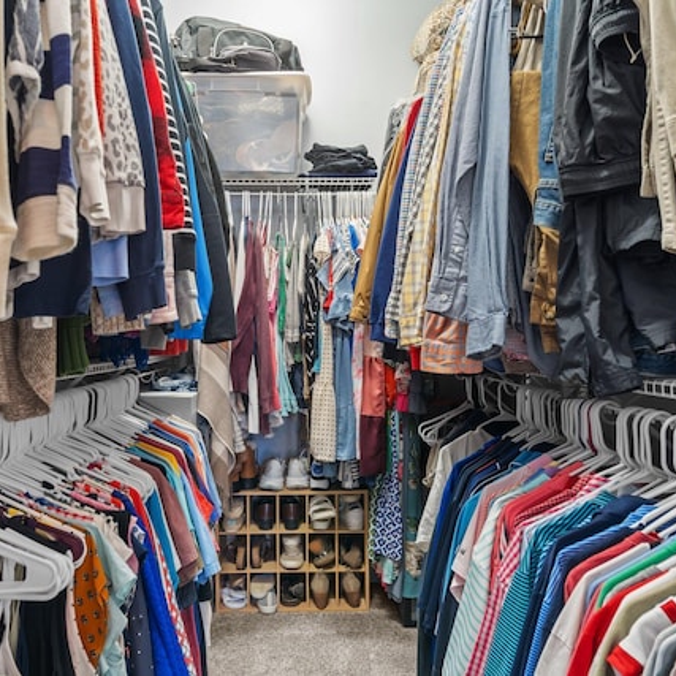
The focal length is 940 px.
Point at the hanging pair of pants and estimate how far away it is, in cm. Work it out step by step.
Location: (615, 290)
Edge pixels: (608, 394), (621, 190)
Apparent size = √((621 − 608)² + (394 − 190)²) = 204 px
Actual size ≈ 36.1 cm
Distance = focal length × actual size ÷ apparent size = 940 × 36.1 ÷ 204 = 166.3 cm
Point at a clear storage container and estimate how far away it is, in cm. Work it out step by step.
Location: (254, 121)
Edge pixels: (184, 73), (301, 160)
Apparent size = √((301 − 184)² + (160 − 73)²) = 146 px
Actual size ≈ 58.5 cm
Distance = focal length × actual size ÷ apparent size = 940 × 58.5 ÷ 146 = 376.6 cm
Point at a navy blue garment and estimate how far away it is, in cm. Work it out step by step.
Location: (206, 211)
Edge pixels: (155, 2), (231, 338)
Apparent size = √((231 − 155)² + (338 − 2)²) = 344 px
Actual size ≈ 73.5 cm
Distance = focal length × actual size ÷ apparent size = 940 × 73.5 ÷ 344 = 200.8 cm
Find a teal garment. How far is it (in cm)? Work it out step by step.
Location: (198, 254)
Edge pixels: (189, 135), (200, 339)
Apparent size = √((200 − 189)² + (339 − 135)²) = 204 px
Actual size ≈ 40.8 cm
Distance = focal length × actual size ÷ apparent size = 940 × 40.8 ÷ 204 = 188.0 cm
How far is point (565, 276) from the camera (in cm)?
169.6
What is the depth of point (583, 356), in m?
1.673
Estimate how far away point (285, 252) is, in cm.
364.8
